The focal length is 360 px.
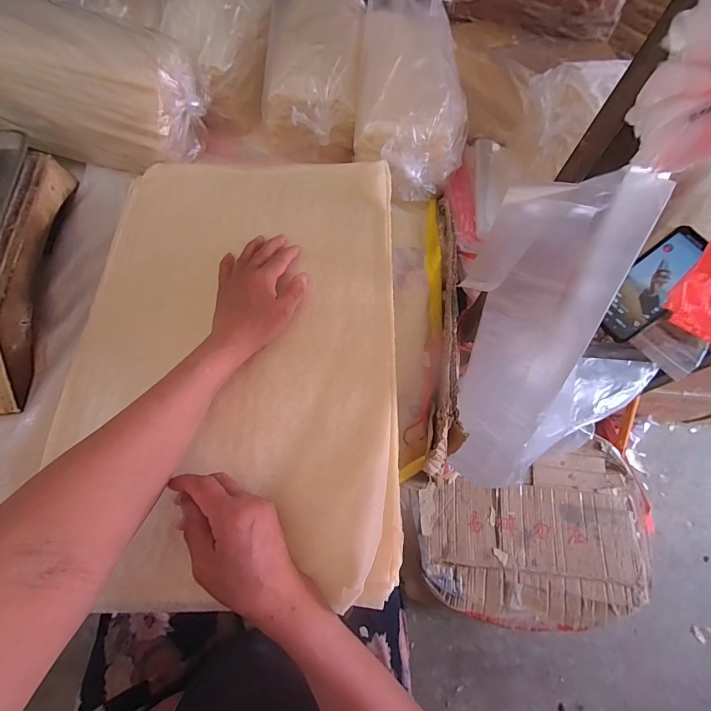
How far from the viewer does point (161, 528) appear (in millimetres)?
324

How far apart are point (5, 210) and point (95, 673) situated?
0.522m

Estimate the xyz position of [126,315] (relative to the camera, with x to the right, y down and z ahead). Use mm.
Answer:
(-253, -44, 395)

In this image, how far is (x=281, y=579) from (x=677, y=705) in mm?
1030

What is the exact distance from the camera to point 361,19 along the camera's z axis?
1.782 feet

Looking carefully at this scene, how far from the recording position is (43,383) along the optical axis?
401 mm

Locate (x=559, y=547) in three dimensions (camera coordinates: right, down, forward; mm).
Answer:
(416, 392, 730)

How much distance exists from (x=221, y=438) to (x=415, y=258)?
32.9 centimetres

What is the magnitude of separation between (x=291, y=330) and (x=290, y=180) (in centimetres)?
22.5

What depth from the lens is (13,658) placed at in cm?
18.4

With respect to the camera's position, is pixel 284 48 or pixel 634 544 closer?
pixel 284 48

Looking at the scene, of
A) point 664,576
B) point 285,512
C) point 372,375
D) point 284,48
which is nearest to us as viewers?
point 285,512

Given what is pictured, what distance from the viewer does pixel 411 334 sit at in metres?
0.440

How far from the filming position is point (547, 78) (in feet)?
1.525

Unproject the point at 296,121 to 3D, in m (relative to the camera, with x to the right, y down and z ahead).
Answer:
(-0.081, -0.320, 0.488)

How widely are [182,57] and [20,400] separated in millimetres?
474

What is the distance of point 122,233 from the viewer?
0.435 meters

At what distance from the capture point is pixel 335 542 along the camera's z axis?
0.320m

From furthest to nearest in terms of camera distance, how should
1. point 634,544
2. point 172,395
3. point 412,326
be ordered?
point 634,544 > point 412,326 > point 172,395

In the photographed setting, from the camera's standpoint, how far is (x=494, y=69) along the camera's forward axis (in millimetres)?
652

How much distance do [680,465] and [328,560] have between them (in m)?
1.088

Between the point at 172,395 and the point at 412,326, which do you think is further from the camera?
the point at 412,326

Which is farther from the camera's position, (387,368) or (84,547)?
(387,368)
